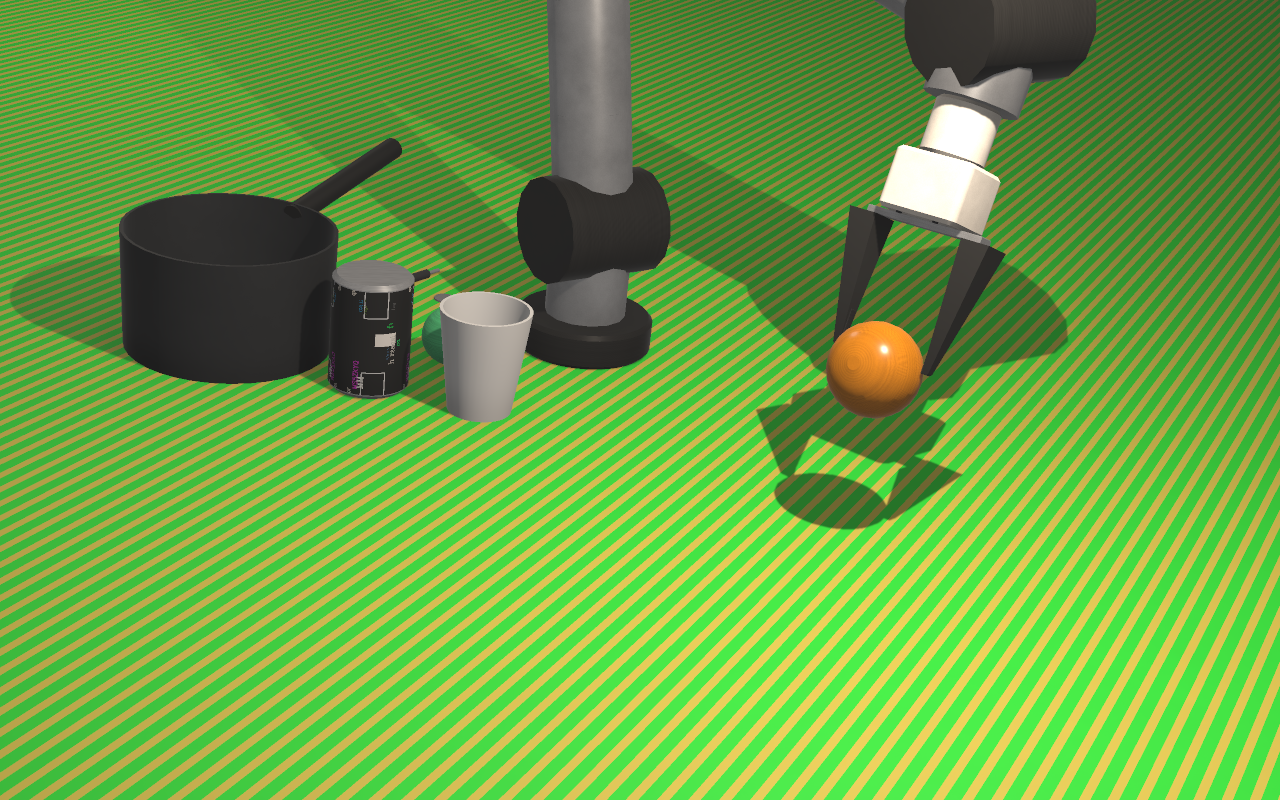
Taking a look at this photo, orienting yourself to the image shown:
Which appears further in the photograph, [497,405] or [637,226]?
[637,226]

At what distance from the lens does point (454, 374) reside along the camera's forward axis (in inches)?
69.21

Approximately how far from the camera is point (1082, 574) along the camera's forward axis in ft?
5.334

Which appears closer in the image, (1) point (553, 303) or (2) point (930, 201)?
(2) point (930, 201)

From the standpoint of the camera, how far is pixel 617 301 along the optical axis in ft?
6.307

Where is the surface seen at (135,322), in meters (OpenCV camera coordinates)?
(-0.460, -0.071, 1.799)

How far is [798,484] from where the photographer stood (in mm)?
1725

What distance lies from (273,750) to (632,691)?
0.848 feet

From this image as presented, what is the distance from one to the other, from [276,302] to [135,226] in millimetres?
184

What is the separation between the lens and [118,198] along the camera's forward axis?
221.4cm

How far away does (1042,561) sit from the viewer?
1.640 metres

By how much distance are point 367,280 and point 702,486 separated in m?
0.353

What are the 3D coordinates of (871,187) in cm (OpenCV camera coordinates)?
(29.9, -27.5, 254.9)

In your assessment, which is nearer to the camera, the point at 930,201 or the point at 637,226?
the point at 930,201

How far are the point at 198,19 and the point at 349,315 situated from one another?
137.4 centimetres

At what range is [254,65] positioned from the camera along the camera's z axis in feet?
9.100

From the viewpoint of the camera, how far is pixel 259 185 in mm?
2305

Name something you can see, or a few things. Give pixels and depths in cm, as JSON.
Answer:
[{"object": "pot", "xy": [234, 301], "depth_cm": 175.9}, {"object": "can", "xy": [370, 329], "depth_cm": 176.2}]
